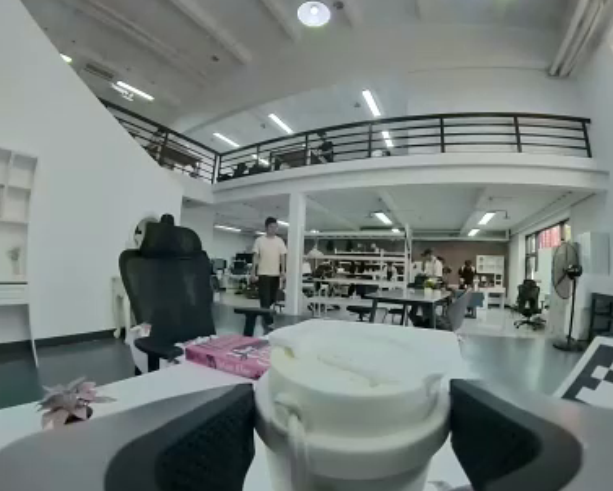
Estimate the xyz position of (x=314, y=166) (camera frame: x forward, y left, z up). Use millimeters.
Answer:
(4457, -124, 1449)

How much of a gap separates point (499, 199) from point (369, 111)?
4385mm

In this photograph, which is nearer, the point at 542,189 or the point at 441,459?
the point at 441,459

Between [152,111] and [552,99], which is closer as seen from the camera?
[552,99]

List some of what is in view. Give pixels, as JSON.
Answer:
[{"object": "cup", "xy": [353, 387]}]

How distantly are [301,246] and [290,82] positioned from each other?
408.3 cm

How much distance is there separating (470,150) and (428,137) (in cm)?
77.6

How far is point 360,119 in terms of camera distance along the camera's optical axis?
6995 millimetres

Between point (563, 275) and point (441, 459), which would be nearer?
point (441, 459)

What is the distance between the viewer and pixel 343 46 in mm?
4729

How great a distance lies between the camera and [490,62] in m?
3.310

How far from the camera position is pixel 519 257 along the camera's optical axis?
4.866 m

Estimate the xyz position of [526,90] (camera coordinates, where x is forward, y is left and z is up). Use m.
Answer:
(2.992, -3.776, 3.001)

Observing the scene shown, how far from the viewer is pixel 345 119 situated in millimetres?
7086

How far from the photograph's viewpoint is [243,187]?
5417 mm

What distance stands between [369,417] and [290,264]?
14.778 ft

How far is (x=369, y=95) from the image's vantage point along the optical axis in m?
5.787

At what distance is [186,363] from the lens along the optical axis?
0.519 m
